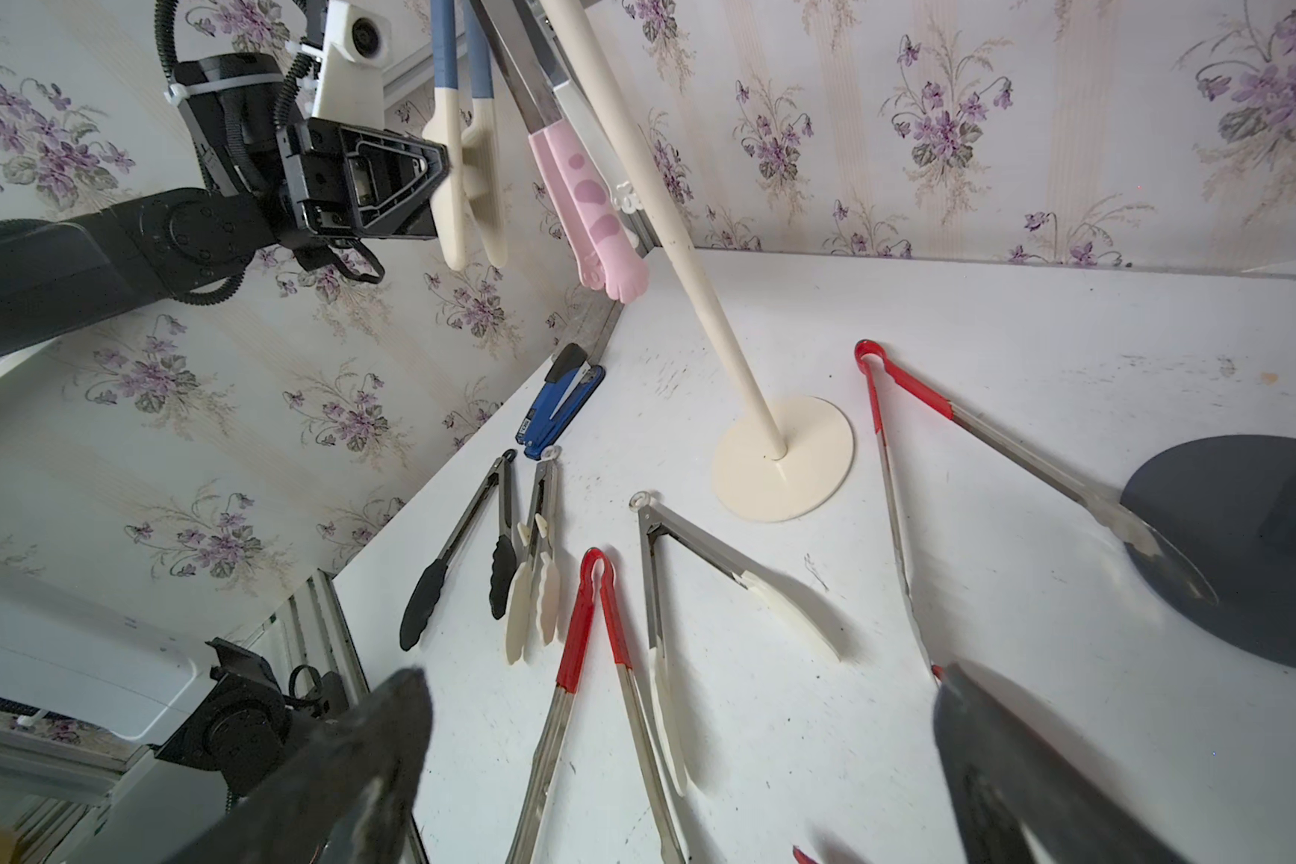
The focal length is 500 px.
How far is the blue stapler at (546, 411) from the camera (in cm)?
63.6
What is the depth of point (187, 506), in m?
0.618
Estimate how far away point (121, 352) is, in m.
0.552
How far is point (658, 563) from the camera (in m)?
0.468
